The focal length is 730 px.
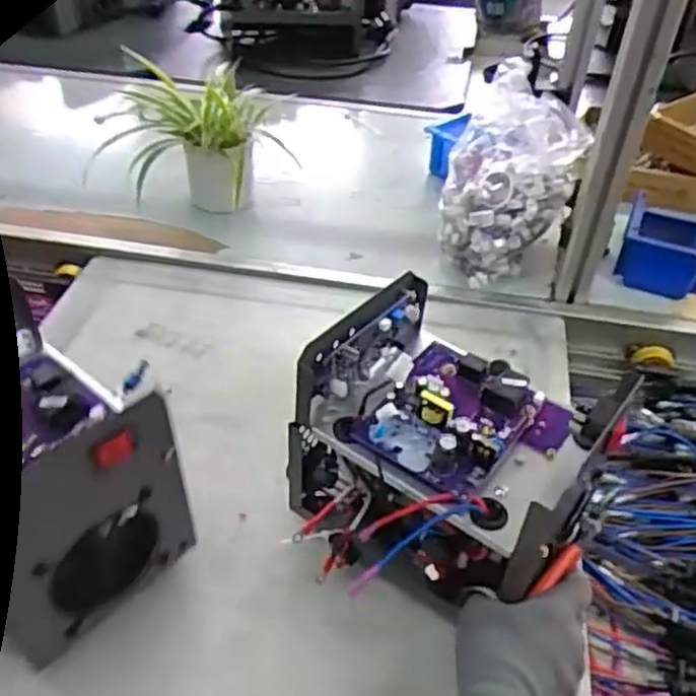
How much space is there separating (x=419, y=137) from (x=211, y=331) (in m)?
0.592

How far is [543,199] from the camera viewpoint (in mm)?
906

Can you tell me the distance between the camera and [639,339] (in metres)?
0.905

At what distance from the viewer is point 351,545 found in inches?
23.49

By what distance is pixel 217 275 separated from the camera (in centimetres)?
96.6

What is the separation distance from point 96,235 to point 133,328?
0.226m

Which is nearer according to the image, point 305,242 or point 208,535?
point 208,535

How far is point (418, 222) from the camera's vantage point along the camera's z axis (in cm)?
109.7

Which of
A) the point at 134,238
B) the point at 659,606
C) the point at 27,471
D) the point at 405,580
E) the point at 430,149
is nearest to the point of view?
the point at 27,471

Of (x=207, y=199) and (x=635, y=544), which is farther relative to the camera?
(x=207, y=199)

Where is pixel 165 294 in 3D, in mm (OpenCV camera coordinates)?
(-234, -69, 940)

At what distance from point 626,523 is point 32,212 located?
871 mm

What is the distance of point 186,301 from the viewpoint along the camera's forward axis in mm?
936

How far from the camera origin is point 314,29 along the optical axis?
1.632 m

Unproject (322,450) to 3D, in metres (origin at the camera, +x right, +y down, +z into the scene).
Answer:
(-0.023, 0.092, 0.649)

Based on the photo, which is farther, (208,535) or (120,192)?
(120,192)

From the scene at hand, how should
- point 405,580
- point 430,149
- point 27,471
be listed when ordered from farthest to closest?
point 430,149
point 405,580
point 27,471

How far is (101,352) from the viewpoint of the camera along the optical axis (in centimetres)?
83.2

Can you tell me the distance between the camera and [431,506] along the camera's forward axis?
1.710 feet

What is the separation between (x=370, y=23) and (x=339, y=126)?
0.436 meters

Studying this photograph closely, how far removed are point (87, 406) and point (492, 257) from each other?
1.840ft

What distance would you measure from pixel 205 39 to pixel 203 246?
35.46 inches

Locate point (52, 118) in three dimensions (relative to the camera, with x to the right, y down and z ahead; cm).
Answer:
(-59.4, -46.2, 146.7)
